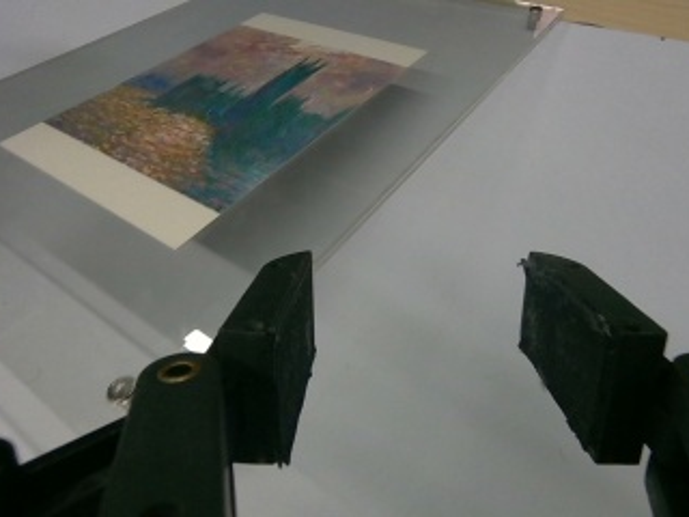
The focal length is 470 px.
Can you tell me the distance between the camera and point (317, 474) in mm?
175

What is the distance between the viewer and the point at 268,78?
25.5 cm

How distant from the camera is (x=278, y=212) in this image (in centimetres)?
25.2

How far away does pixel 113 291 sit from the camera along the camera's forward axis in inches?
9.61

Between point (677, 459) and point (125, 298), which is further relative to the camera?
point (125, 298)

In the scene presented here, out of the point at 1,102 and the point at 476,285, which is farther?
the point at 1,102

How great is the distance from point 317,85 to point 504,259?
0.131m

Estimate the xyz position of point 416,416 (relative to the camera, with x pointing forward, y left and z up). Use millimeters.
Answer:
(179, -28, -61)

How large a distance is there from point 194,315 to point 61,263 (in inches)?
3.63

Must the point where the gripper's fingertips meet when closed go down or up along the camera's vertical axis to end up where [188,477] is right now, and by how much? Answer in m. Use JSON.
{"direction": "down", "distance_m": 0.018}

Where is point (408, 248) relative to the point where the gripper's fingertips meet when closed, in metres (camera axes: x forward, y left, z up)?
(0.112, -0.013, 0.011)

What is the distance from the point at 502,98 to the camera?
265mm

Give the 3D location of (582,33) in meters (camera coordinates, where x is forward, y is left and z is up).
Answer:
(0.281, -0.149, 0.141)

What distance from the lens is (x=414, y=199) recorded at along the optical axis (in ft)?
0.783

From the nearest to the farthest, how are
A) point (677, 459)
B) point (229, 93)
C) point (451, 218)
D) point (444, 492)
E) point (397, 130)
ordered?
point (677, 459) → point (444, 492) → point (451, 218) → point (229, 93) → point (397, 130)

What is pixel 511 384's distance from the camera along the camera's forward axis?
17.8 centimetres

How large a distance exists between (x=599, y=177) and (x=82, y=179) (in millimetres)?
237

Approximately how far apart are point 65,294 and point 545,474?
0.780 feet

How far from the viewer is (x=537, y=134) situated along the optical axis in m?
0.245

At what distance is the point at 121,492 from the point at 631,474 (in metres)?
0.167

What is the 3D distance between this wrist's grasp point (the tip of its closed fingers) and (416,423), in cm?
8.8

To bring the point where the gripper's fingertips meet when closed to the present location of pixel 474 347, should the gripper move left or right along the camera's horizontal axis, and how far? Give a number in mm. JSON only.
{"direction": "right", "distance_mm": 36}

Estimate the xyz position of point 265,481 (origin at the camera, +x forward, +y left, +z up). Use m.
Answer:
(0.178, 0.029, -0.084)

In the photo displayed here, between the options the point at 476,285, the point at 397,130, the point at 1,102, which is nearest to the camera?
the point at 476,285

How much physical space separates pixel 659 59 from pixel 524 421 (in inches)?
8.94

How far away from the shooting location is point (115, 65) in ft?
1.210

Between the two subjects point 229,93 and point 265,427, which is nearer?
point 265,427
